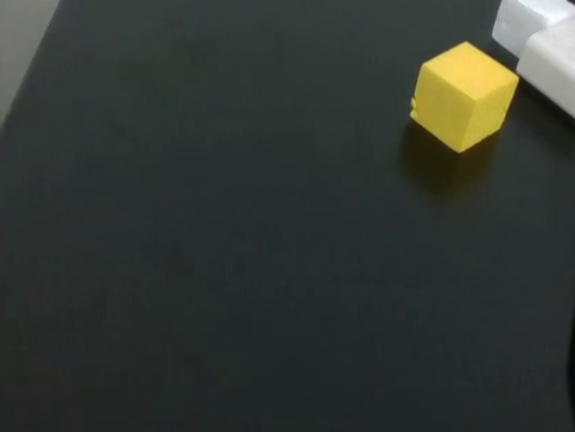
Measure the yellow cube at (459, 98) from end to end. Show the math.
Physical size ≈ 4.9 cm
Edge pixels: (436, 134), (488, 56)
Apparent size = sqrt((488 - 436)^2 + (134 - 56)^2) = 94 px
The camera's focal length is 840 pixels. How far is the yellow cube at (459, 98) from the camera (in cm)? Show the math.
Distance = focal length * physical size / apparent size = 840 * 4.9 / 94 = 43.8 cm
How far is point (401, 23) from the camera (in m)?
0.527
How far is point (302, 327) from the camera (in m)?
0.340
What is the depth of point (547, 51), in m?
0.473
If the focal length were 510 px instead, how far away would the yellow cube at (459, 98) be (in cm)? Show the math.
Distance = focal length * physical size / apparent size = 510 * 4.9 / 94 = 26.6 cm
